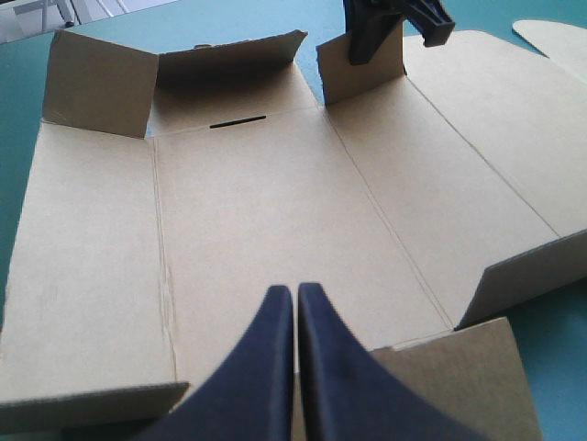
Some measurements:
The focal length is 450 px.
distance from camera to the spot at pixel x=248, y=182, in mm?
Answer: Approximately 410 millimeters.
Pick the farther one: the spot at pixel x=264, y=290 or the spot at pixel x=258, y=185.
Answer: It's the spot at pixel x=258, y=185.
Find out if the spot at pixel x=528, y=19 is farther than 860 millimeters from the camera
Reply YES or NO.
Answer: NO.
Estimate, in the real 3D scene, the distance from the spot at pixel x=264, y=290 to the spot at pixel x=258, y=185. (Unit: mm)
Answer: approx 113 millimeters
Find the distance between the spot at pixel x=204, y=134 and the camera. (Unit: mm)
Answer: Roughly 464 millimeters from the viewpoint.
How far is the spot at pixel x=321, y=355 from the spot at pixel x=248, y=182, in mm?
Answer: Estimated: 334 millimeters.
